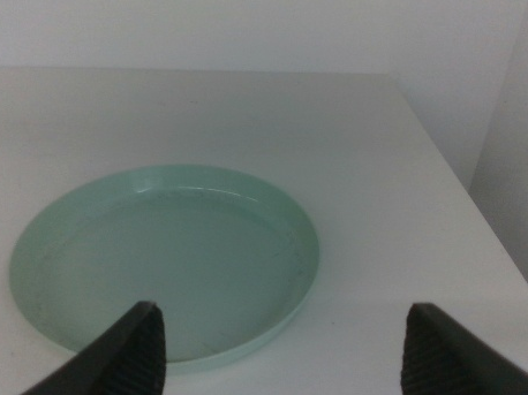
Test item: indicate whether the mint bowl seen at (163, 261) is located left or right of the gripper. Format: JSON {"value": "left"}
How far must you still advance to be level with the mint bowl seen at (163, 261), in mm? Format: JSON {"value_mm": 202}
